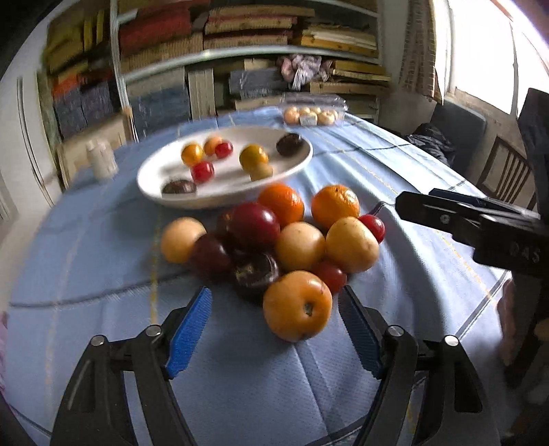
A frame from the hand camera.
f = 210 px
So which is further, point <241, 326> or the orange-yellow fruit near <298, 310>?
Point <241, 326>
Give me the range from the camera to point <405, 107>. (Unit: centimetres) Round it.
116 centimetres
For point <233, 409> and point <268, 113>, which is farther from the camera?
Point <268, 113>
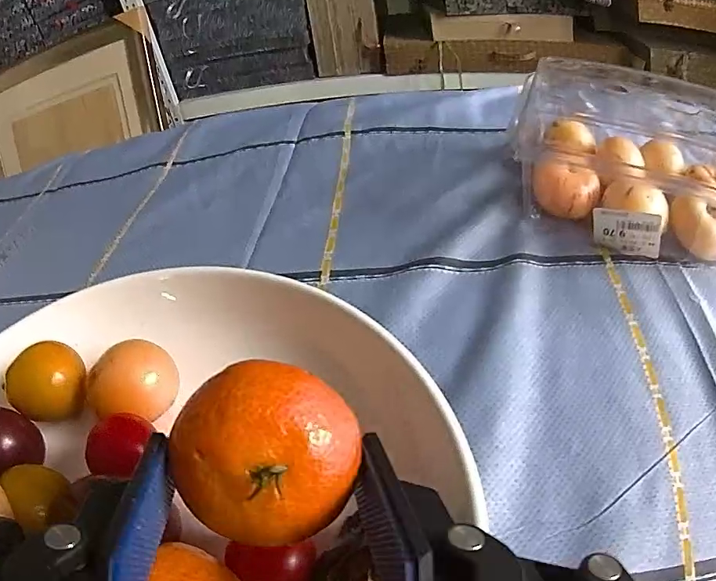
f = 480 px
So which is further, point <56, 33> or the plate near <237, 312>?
Point <56, 33>
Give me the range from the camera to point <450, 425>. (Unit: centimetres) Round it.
14 centimetres
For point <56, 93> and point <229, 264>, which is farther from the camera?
Point <56, 93>
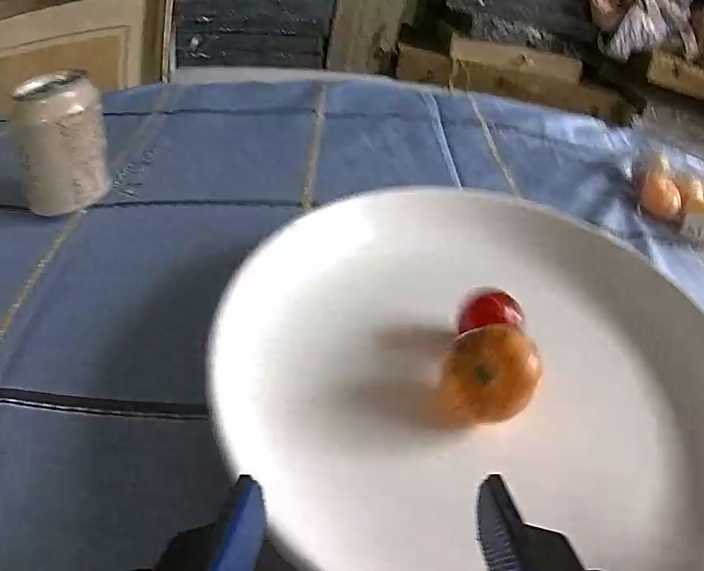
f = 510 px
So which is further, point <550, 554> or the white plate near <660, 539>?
The white plate near <660, 539>
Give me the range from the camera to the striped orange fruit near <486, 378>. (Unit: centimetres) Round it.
18 centimetres
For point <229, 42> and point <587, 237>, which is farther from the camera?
Point <229, 42>
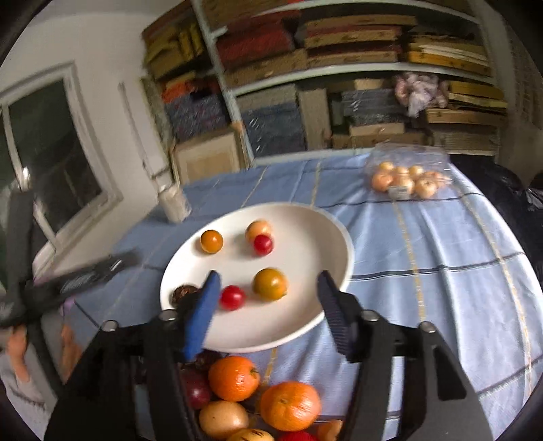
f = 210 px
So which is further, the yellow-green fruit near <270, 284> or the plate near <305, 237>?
The plate
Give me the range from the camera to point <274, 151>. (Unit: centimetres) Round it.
134 centimetres
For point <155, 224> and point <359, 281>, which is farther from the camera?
Point <155, 224>
